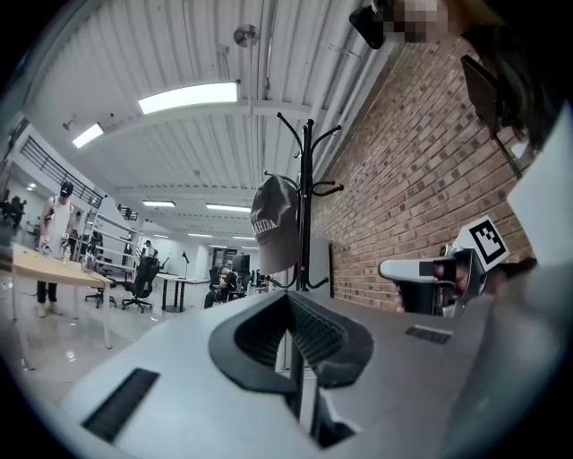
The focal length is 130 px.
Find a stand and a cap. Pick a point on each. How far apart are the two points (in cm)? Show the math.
Stand: at (306, 207), depth ≈ 45.7 cm
Cap: at (274, 222), depth ≈ 32.1 cm
Gap across the image ≈ 11.4 cm
Depth gap = 45.7 − 32.1 = 13.6 cm
Distance = √(gap across the image² + depth gap²) = √(11.4² + 13.6²) = 17.7 cm
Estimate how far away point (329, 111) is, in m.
1.063
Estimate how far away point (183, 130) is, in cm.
142.3
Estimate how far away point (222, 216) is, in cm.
401.9
